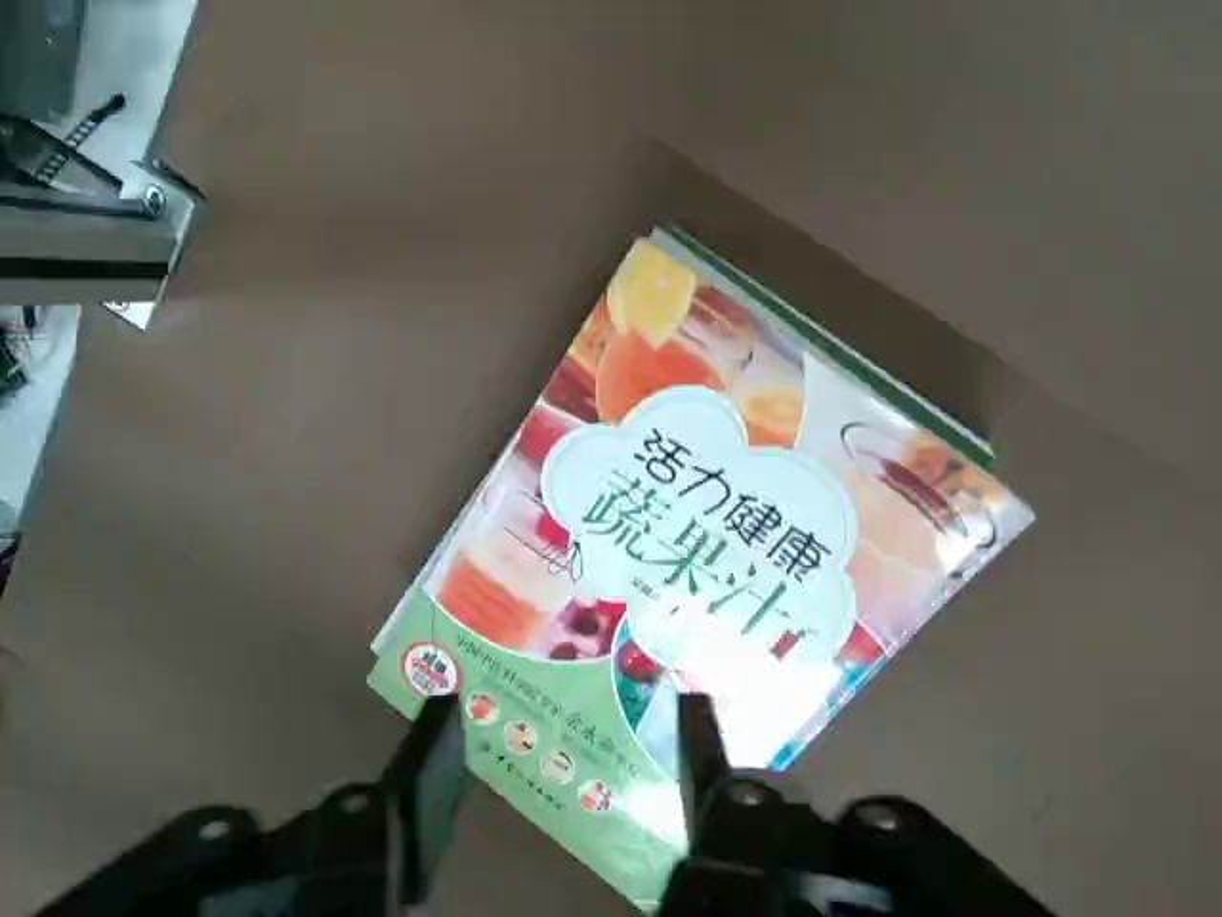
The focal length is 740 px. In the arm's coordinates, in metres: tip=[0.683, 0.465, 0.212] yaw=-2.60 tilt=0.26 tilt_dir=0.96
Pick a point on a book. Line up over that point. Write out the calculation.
Book: at (722, 511)
Where the gripper would land: (683, 516)
Error right in the picture ≈ 0.016 m
Error up in the picture ≈ 0.003 m
Picture right, in the arm's axes = (cos(yaw), sin(yaw)) = (cos(-2.60), sin(-2.60)) = (-0.857, -0.516)
Picture up, in the arm's axes = (-sin(yaw), cos(yaw)) = (0.516, -0.857)
Move = error right × picture right + error up × picture up = 0.016 × (-0.857, -0.516) + 0.003 × (0.516, -0.857) = (-0.012, -0.011) m
Goal = tip + move = (0.683, 0.465) + (-0.012, -0.011) = (0.671, 0.454) m
Length of the move = √((-0.012)² + (-0.011)²) = 0.016 m
Lined up before the move (within 0.02 m)? 0.016 < 0.02, so yes
